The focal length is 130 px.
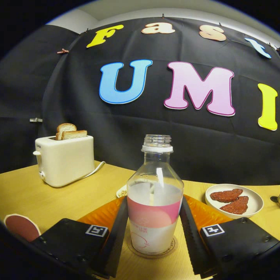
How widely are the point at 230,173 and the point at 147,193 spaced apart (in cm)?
58.1

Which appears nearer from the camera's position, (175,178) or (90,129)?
(175,178)

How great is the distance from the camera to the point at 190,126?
0.527 metres

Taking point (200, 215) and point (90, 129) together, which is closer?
point (200, 215)

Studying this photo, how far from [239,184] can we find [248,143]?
242mm

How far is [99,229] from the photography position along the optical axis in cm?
6.5

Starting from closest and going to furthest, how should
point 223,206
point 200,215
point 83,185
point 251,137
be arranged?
point 200,215, point 223,206, point 83,185, point 251,137

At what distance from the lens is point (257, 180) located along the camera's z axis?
0.422m

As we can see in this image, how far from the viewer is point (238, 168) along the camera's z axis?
1.514 ft

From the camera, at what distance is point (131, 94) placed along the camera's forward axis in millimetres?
605

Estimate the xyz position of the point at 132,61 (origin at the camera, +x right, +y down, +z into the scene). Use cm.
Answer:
(-5.8, -50.4, 58.9)

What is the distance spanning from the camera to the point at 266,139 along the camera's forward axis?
1.294 ft

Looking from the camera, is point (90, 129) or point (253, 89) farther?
point (90, 129)

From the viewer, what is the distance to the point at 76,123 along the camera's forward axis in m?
0.746

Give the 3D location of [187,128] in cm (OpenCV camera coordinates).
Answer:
(21.0, -6.0, 53.1)

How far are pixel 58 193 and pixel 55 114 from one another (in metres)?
0.796

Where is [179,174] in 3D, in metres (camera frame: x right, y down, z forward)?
(0.182, 0.185, 0.562)

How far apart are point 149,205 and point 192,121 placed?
50.6 cm

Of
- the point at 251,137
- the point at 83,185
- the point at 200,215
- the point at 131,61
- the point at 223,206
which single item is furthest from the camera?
the point at 131,61

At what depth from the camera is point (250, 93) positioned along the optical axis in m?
0.405

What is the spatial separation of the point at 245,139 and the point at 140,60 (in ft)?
2.353

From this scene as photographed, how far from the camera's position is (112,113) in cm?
65.0

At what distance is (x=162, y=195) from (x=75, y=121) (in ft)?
2.661
